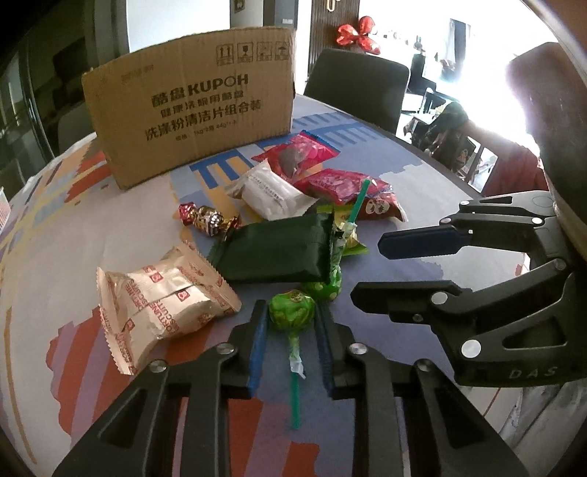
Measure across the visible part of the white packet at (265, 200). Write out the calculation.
Physical size ≈ 3.3 cm
Edge pixels: (256, 213), (283, 179)
Apparent size = √((283 - 256)² + (213 - 179)²) = 43 px
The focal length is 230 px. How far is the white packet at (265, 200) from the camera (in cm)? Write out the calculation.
Depth = focal length · physical size / apparent size = 230 · 3.3 / 43 = 17.7 cm
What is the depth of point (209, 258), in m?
0.147
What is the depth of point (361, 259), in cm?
15.7
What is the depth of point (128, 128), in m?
0.156
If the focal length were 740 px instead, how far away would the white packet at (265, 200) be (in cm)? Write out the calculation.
Depth = focal length · physical size / apparent size = 740 · 3.3 / 43 = 56.8 cm
